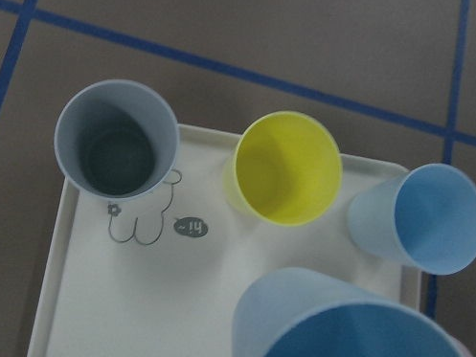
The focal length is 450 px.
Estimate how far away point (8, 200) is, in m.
0.340
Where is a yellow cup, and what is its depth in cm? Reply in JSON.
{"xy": [282, 171], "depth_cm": 37.5}
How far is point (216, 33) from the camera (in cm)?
39.8
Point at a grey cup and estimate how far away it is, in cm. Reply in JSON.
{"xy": [116, 136], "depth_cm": 36.0}
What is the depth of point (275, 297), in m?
0.192
